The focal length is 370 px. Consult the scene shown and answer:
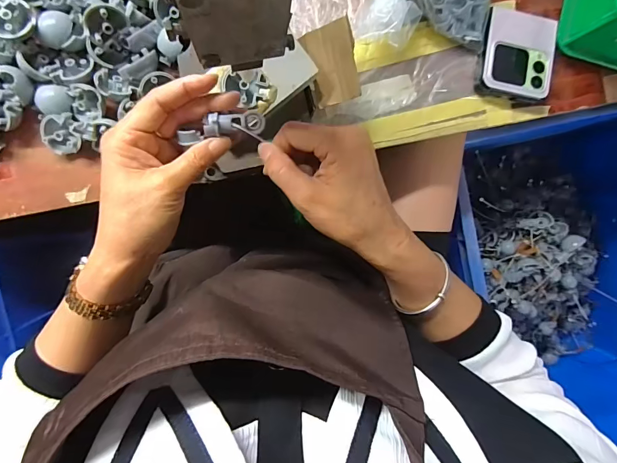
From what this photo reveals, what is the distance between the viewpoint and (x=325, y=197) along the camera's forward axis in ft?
0.788

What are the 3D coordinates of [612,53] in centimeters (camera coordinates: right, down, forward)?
(33.3, -19.6, 39.8)

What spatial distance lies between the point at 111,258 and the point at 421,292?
0.225m

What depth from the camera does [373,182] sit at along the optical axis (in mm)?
247

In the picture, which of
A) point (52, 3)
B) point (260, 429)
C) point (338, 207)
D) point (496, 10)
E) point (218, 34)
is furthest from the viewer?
point (496, 10)

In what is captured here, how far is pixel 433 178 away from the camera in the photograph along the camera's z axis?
1.539 ft

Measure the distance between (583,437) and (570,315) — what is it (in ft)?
2.458

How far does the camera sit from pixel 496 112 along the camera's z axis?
1.338 feet

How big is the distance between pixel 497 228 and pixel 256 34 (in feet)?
1.924

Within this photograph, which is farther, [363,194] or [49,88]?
[49,88]

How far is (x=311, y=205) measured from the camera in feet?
0.799

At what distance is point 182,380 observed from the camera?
21.4cm

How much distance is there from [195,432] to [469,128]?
0.383 m

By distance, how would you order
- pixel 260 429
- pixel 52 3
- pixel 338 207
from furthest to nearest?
pixel 52 3 > pixel 338 207 > pixel 260 429

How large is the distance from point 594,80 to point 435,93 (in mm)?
200

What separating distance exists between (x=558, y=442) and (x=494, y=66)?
342 mm

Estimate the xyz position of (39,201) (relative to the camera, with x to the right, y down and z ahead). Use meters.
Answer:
(-0.259, -0.030, 0.344)

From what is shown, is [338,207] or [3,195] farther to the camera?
[3,195]

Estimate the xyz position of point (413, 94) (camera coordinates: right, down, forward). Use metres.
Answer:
(0.113, -0.149, 0.389)

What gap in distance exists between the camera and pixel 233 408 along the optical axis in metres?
0.207

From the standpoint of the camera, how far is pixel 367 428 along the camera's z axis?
0.636 ft

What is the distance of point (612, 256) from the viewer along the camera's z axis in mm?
795

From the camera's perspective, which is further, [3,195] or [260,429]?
[3,195]
